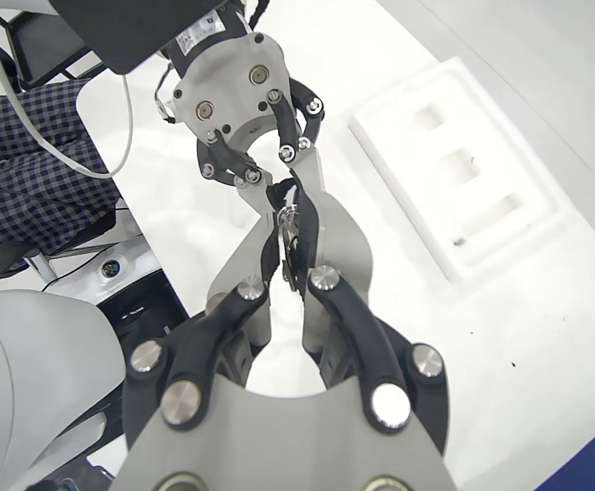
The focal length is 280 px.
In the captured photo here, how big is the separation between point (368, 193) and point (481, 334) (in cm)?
27.1

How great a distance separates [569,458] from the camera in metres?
0.392

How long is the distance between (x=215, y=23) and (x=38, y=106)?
0.711m

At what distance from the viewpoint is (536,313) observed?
412 mm

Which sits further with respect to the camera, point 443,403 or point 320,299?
point 320,299

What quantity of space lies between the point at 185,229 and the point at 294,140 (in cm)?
36.3

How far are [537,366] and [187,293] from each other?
0.545m

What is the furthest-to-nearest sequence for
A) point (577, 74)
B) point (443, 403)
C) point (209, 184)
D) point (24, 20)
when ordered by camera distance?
point (577, 74) > point (24, 20) > point (209, 184) > point (443, 403)

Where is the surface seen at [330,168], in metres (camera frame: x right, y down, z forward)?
(0.054, -0.129, 0.456)

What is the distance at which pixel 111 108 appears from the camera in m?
0.499

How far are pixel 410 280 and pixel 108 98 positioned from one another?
64.6 cm

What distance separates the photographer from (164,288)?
30.85 inches

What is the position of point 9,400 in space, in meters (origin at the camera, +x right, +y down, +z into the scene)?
(-0.275, 0.150, 0.259)

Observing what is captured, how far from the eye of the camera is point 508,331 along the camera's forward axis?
41.4 centimetres

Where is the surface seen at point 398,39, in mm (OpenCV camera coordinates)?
(183, -370, 451)

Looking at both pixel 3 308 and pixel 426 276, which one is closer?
pixel 3 308

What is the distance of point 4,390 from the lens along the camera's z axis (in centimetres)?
25.6

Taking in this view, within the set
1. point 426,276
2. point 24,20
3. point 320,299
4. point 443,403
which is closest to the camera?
point 443,403

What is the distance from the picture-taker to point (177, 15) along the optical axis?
0.078 meters

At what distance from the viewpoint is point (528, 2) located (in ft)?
3.354

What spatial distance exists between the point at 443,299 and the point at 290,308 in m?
0.233

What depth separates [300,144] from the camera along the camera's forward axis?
15.9 centimetres

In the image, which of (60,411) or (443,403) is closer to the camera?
(443,403)
